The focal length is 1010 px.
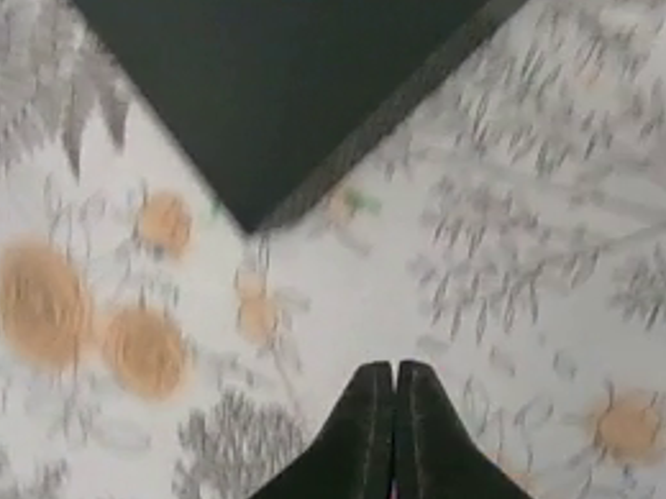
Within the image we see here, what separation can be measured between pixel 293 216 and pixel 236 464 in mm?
81

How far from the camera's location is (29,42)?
0.301 m

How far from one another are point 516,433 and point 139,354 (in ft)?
0.383

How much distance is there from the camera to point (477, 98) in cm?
23.7

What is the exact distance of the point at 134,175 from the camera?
0.955 feet

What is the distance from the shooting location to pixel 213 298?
285 mm

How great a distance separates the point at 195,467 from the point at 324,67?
0.435 ft

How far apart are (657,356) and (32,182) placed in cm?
19.0

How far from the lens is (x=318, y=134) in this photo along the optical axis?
23.1 cm

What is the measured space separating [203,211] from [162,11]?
5.9cm

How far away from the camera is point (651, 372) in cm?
22.8

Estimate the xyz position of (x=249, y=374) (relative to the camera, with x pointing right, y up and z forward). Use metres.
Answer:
(-0.023, -0.035, 0.284)

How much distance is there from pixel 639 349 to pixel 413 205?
0.212 ft

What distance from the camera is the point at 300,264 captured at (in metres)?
0.269

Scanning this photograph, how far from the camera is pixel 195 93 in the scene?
0.805 ft

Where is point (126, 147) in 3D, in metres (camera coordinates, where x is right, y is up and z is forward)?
(-0.058, 0.029, 0.291)

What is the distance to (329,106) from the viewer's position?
0.228m

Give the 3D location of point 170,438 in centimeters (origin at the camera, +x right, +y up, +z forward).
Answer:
(-4.8, -5.6, 30.2)
